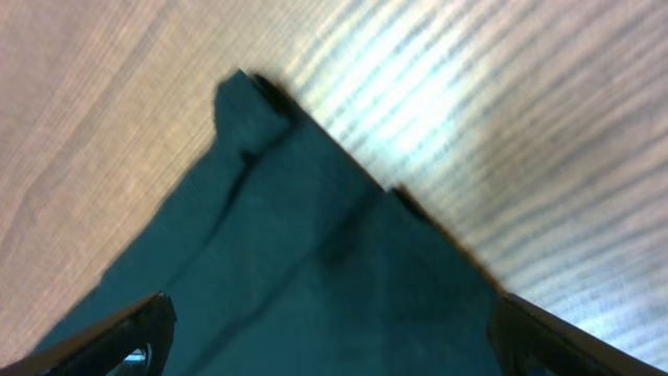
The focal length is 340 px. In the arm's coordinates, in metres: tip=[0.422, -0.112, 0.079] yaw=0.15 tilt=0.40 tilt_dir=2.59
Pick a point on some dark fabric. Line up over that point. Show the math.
Dark fabric: pixel (320, 286)
Going straight down, the gripper lands at: (382, 226)
Gap right in the image: about -0.034 m
Gap up in the image: about -0.039 m
Image right, in the arm's axes = (cos(yaw), sin(yaw)) = (cos(0.15), sin(0.15)) = (0.989, 0.149)
Image up, in the arm's axes = (-sin(yaw), cos(yaw)) = (-0.149, 0.989)
Move = gap right * image right + gap up * image up = -0.034 * (0.989, 0.149) + (-0.039) * (-0.149, 0.989) = (-0.028, -0.044) m
New position = tip + move = (0.422, -0.112) + (-0.028, -0.044) = (0.394, -0.156) m
Length of the move = sqrt((-0.028)^2 + (-0.044)^2) = 0.052 m
Lined up already (within 0.02 m)? 0.052 >= 0.02, so no
